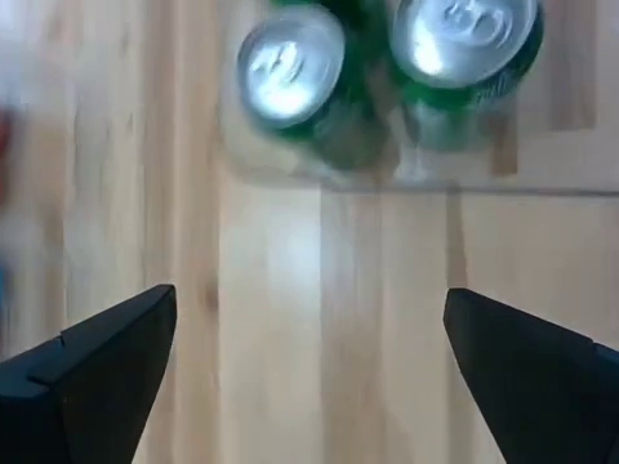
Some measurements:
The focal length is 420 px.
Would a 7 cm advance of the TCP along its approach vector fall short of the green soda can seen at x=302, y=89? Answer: yes
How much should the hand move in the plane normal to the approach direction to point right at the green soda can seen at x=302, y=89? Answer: right by 0.2 cm and up by 5.3 cm
